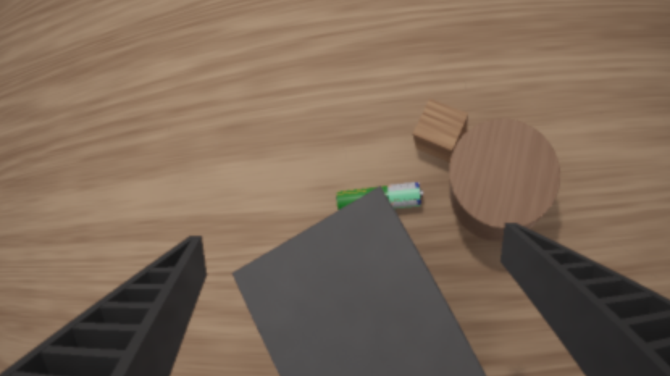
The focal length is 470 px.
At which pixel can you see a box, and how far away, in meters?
[364, 339], 0.176 meters

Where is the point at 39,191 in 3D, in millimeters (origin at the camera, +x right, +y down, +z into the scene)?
(-266, 0, 363)

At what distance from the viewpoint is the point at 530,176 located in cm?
22.4

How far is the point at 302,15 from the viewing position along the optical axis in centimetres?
33.7

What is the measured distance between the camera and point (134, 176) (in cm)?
33.7

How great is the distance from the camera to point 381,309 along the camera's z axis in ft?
0.584

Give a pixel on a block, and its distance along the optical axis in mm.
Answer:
(439, 129), 263 mm

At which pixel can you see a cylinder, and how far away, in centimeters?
(502, 176), 22.8 centimeters

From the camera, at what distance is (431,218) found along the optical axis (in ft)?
0.905

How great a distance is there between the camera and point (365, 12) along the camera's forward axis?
0.324m

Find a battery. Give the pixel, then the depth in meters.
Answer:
(396, 196), 0.270 meters

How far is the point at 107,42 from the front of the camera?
38.6 cm

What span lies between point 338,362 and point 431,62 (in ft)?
0.683

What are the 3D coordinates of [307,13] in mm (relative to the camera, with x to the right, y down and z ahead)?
(-20, -132, 336)

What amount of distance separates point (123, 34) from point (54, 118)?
0.337 ft

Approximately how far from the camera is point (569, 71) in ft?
0.910
